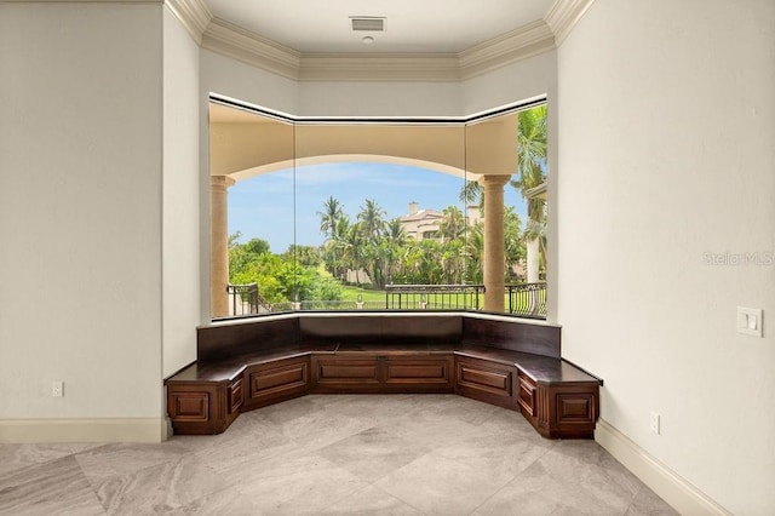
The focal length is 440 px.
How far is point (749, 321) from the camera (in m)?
1.959
